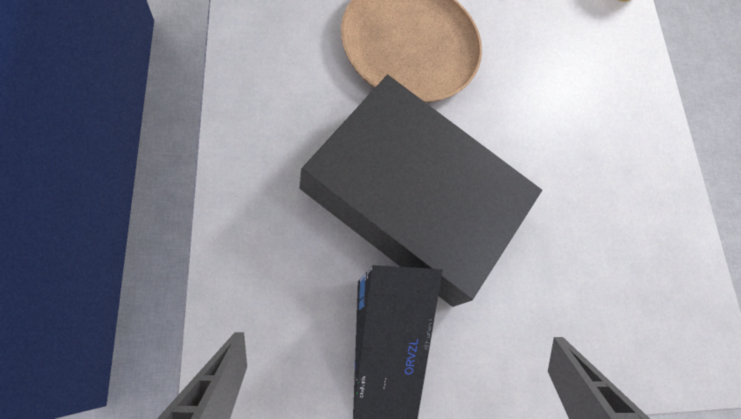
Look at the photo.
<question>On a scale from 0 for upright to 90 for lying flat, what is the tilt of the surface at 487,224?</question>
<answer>90 deg.</answer>
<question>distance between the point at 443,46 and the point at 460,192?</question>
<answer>21.0 cm.</answer>
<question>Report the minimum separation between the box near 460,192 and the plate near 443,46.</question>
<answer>0.4 cm.</answer>
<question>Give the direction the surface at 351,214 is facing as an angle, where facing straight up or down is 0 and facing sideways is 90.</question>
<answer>90 deg.</answer>
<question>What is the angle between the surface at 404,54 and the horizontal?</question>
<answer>0 deg.</answer>
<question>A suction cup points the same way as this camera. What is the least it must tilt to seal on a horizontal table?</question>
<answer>21 deg.</answer>
